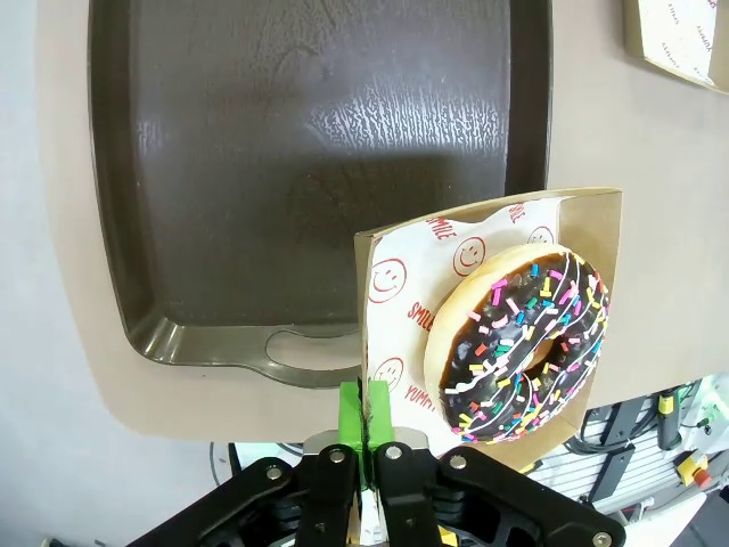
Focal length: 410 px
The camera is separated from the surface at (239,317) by 28.7 cm.
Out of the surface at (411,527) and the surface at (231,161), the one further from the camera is the surface at (231,161).
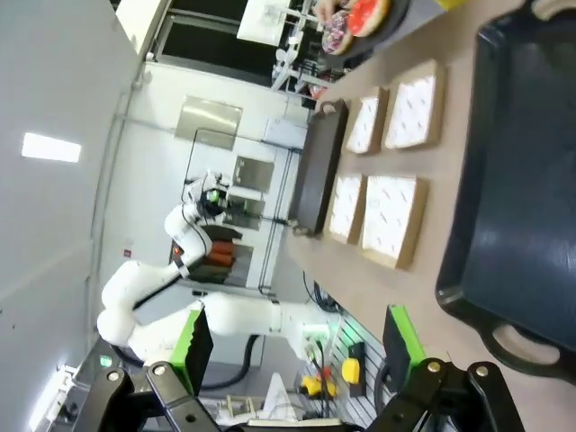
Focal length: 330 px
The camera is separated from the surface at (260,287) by 442.0 cm.
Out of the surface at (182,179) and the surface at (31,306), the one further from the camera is the surface at (182,179).
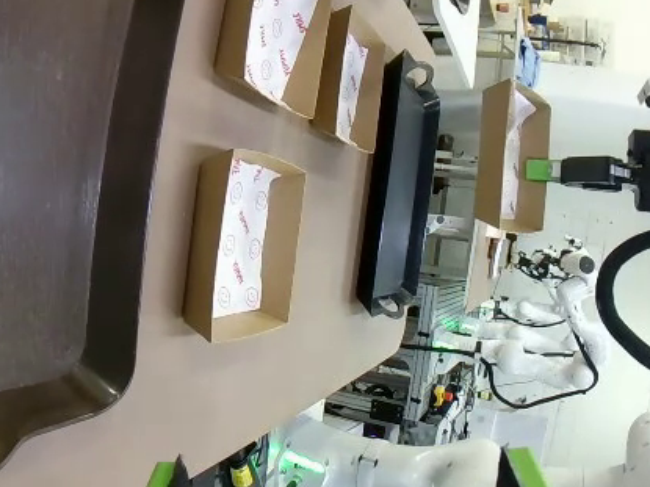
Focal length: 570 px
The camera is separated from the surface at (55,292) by 29.1 cm.
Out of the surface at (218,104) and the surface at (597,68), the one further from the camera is the surface at (597,68).
